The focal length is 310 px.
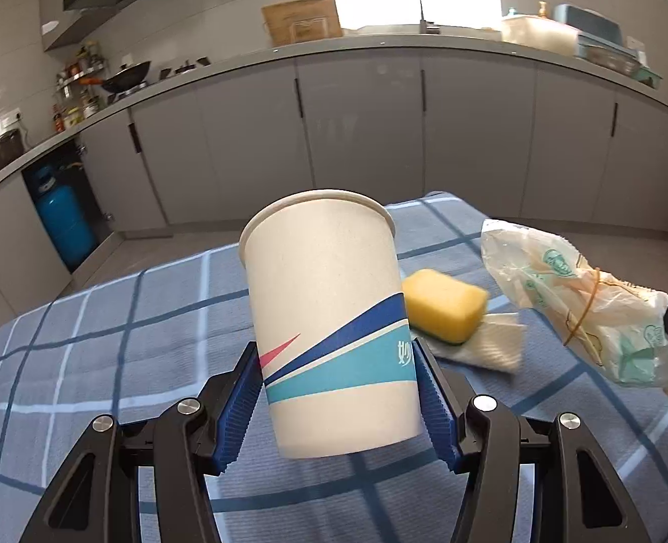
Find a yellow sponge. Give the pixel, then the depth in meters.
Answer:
(445, 306), 0.214 meters

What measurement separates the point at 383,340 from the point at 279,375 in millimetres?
35

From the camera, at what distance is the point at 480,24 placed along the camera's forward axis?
1037mm

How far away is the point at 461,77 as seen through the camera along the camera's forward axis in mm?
825

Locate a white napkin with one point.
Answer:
[487, 346]

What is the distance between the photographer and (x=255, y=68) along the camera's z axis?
90.7 cm

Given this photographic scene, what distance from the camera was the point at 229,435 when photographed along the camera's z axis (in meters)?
0.07

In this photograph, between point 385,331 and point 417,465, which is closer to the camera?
point 385,331

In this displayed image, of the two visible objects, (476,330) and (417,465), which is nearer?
(417,465)

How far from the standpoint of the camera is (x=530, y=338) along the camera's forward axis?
0.769ft

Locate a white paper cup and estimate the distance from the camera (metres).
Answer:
[332, 306], 0.094 metres

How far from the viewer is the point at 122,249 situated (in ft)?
4.92

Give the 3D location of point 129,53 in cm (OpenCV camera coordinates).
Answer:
(-132.2, -140.7, 128.9)

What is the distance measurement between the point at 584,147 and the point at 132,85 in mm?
2143

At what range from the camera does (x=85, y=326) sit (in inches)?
12.13

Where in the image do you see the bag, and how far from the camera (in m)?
(587, 301), 0.118 m

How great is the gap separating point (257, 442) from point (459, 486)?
14.5 cm

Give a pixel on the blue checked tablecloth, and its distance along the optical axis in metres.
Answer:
[87,366], 0.258 metres

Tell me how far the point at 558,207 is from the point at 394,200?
28.68 inches

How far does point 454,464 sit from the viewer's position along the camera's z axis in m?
0.06

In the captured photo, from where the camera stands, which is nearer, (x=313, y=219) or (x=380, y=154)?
(x=313, y=219)

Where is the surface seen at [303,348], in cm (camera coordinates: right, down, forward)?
(-0.9, 2.3, 9.1)

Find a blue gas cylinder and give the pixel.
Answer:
(62,220)
